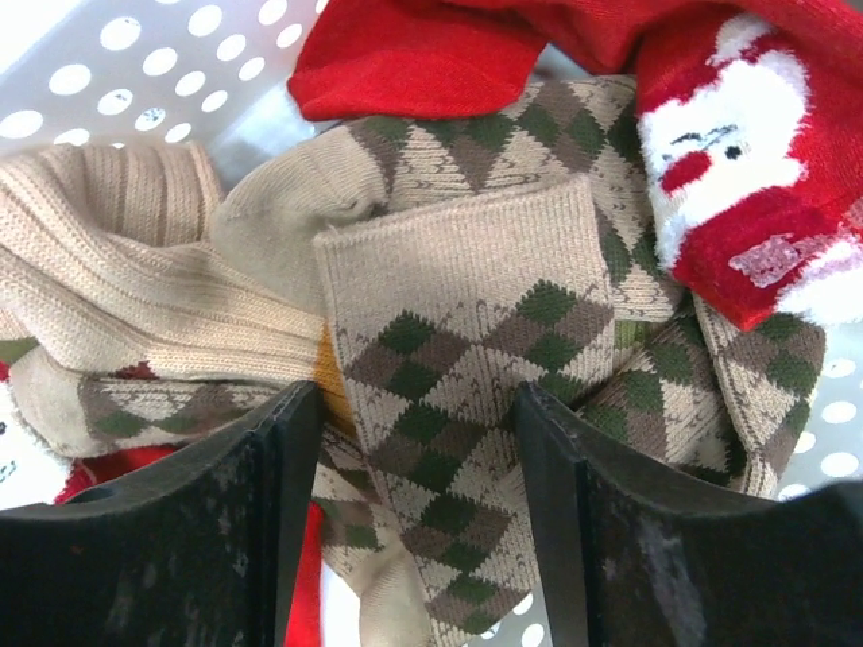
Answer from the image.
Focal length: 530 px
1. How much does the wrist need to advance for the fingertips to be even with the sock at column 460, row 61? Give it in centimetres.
About 6.5cm
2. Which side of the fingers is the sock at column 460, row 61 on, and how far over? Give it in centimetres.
Right by 1.3cm
